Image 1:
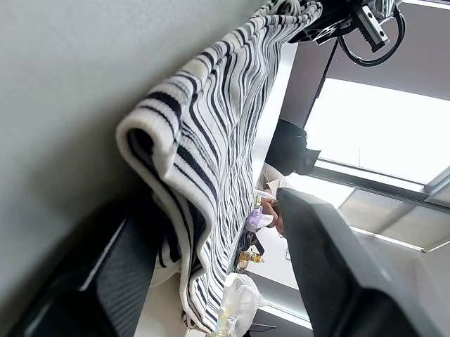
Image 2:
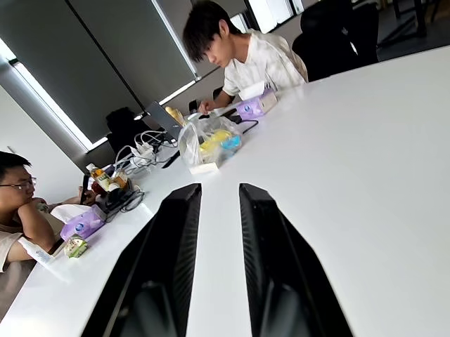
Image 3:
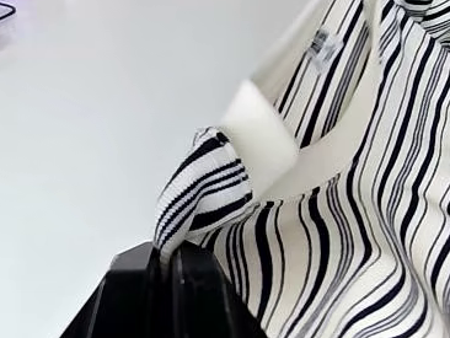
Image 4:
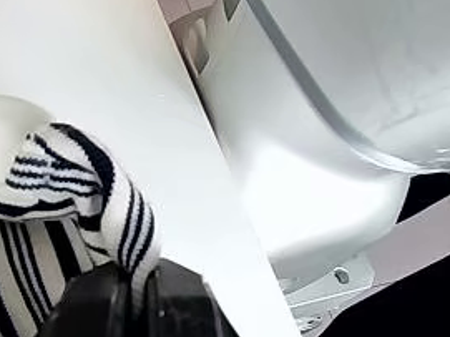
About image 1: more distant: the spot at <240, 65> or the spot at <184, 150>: the spot at <240, 65>
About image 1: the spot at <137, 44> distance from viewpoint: 62 mm
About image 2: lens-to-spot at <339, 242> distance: 234 mm
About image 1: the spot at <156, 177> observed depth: 63 mm
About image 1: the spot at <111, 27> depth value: 53 mm
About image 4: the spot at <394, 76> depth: 105 mm
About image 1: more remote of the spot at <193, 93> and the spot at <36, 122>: the spot at <193, 93>
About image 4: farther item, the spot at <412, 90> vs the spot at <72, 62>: the spot at <72, 62>
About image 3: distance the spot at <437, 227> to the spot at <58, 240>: 229 mm
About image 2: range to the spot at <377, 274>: 190 mm
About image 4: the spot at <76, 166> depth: 88 mm
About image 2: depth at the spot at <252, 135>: 667 mm
